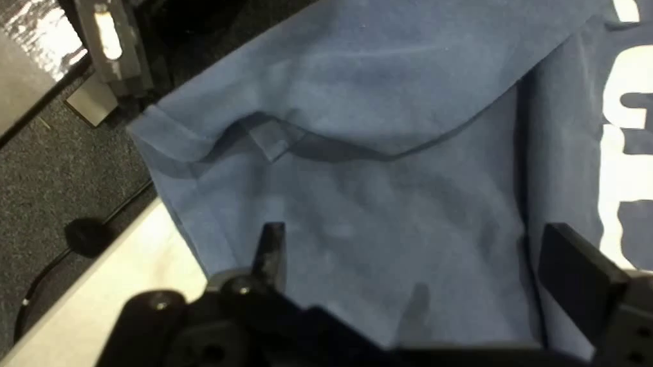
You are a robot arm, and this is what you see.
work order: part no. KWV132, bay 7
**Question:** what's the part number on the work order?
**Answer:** KWV132

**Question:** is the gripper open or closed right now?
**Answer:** it's open, with its two fingers spread apart.

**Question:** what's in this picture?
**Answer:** a piece of blue fabric with white printing on one side lies spread out and partly folded, with black gripper parts along the bottom and a dark speckled surface at the left.

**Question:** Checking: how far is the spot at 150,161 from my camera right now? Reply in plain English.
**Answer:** Looking through the camera, the spot at 150,161 is about 0.224 m away.

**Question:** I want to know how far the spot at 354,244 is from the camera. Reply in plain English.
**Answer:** From where the picture was taken, the spot at 354,244 is about 0.253 m away.

